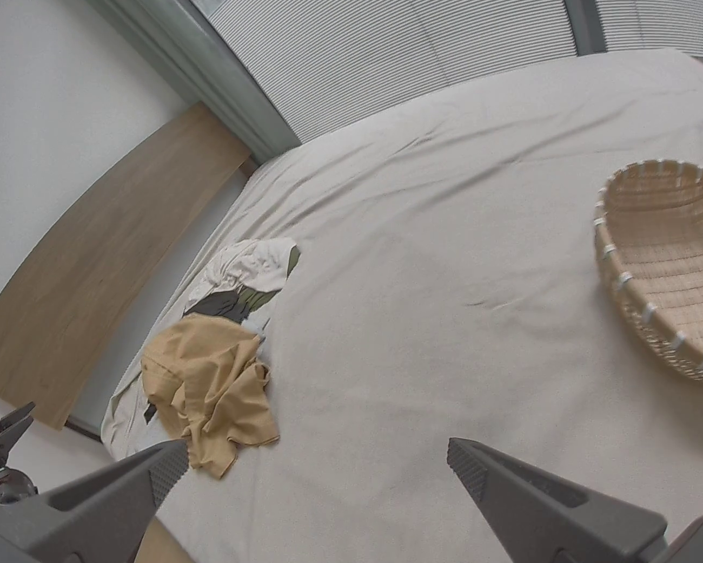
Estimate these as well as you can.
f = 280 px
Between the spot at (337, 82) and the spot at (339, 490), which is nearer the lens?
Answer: spot at (339, 490)
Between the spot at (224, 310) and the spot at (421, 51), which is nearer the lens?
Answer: spot at (224, 310)
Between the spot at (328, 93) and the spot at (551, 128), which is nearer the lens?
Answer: spot at (551, 128)
